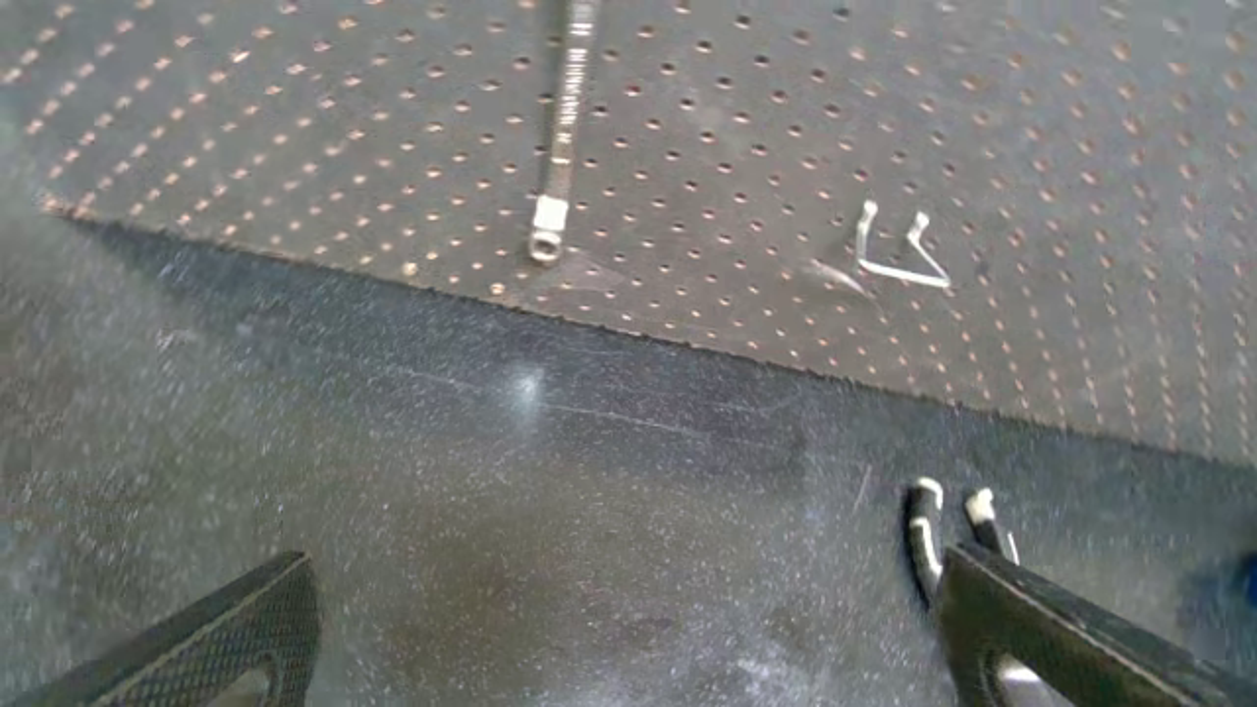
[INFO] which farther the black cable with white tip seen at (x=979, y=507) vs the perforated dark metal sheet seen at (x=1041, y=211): The black cable with white tip
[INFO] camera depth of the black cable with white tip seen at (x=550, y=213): 34 centimeters
